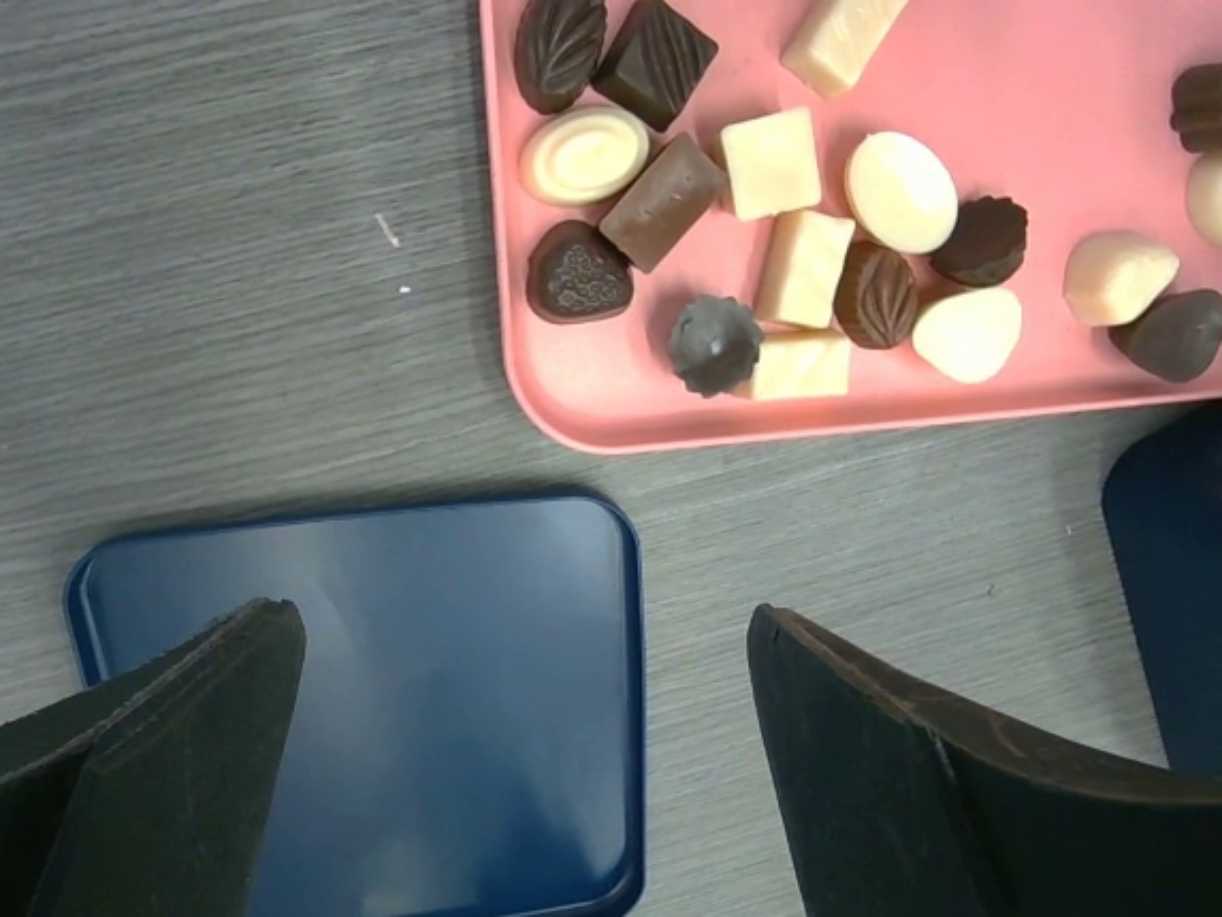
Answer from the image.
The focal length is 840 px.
> Say which is nearer to the lens: the tray at x=1039, y=97 or the blue lid at x=457, y=811.
the tray
> Determine whether the mid-brown chocolate block at x=683, y=182 is narrower than 1 cm.
no
> real length of the mid-brown chocolate block at x=683, y=182?
about 3.6 cm
